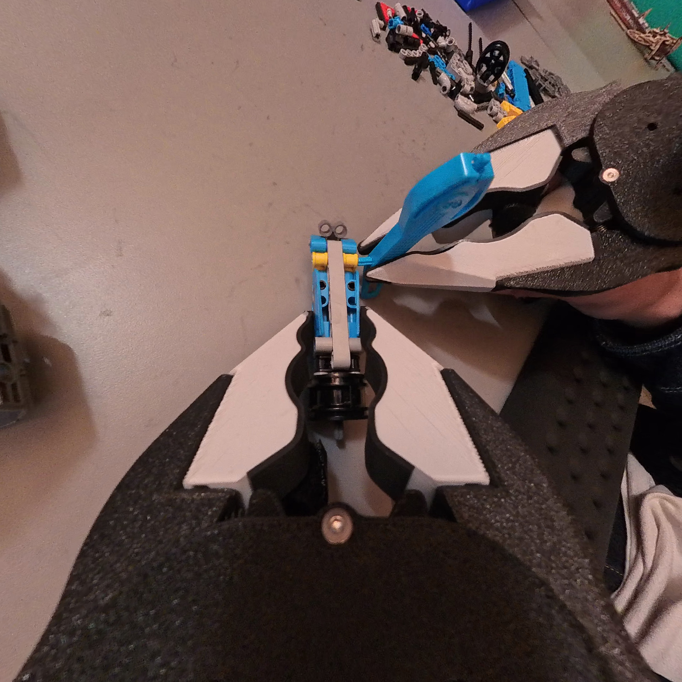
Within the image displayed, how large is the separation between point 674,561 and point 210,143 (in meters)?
0.482

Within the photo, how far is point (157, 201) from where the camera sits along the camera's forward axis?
14.6 cm

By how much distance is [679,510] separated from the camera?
0.886 ft

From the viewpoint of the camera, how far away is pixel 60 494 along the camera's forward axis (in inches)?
4.07

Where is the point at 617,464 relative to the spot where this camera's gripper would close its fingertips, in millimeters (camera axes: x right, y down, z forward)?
(193, 100, 47)

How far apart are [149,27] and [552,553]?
11.77 inches

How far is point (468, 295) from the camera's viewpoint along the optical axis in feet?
0.714

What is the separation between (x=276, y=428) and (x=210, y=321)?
0.284ft

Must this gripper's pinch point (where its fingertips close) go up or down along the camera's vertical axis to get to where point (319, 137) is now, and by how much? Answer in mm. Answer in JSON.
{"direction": "up", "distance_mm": 129}

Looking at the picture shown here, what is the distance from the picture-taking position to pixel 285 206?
175 mm

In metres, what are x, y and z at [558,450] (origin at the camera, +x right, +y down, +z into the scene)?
(0.138, 0.069, 0.181)

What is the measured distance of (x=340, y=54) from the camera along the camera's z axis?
0.236 metres

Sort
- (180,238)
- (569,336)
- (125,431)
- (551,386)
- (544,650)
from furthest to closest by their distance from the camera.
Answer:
(569,336)
(551,386)
(180,238)
(125,431)
(544,650)

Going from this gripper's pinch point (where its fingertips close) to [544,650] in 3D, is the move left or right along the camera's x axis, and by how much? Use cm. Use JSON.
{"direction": "right", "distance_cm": 2.8}

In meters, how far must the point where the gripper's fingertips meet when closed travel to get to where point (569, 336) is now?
0.195

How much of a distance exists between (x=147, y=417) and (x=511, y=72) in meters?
0.511

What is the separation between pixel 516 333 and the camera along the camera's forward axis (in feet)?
0.745

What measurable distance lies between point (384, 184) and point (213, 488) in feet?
0.729

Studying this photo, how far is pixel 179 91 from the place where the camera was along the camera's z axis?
0.552ft

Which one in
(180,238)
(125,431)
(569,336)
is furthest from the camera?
(569,336)

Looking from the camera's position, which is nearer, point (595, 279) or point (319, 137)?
point (595, 279)

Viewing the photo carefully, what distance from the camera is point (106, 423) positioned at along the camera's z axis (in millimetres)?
114

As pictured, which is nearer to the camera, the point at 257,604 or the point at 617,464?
the point at 257,604

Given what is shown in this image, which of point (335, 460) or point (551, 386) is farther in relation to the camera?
point (551, 386)

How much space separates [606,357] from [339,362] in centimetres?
23.8

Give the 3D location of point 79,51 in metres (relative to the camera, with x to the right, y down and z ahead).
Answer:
(-0.138, -0.153, 0.151)

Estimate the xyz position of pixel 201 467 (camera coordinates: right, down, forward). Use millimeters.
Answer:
(-32, 29, 65)
